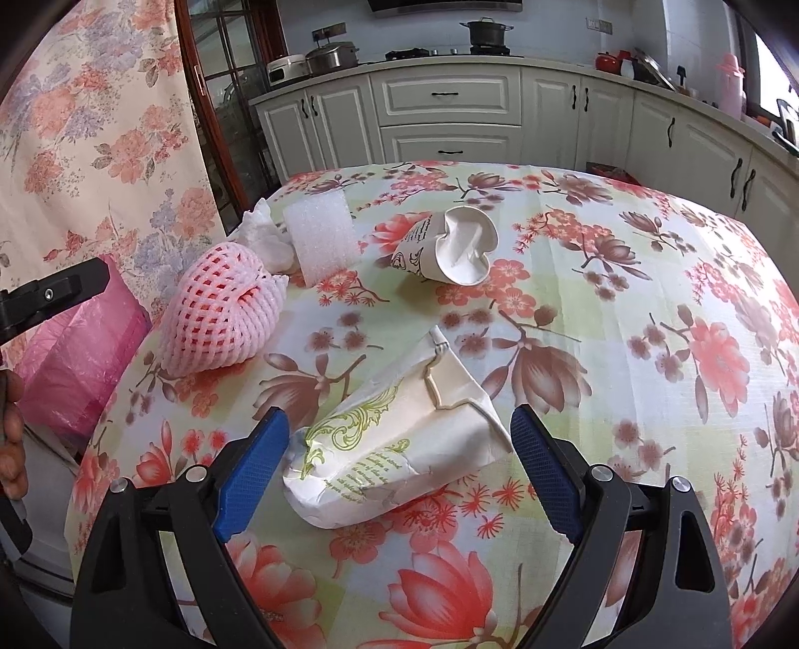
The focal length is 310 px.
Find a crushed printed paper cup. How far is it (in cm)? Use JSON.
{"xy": [448, 246], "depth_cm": 17.9}
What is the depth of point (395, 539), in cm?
11.8
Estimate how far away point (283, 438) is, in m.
0.11
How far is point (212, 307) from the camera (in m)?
0.16
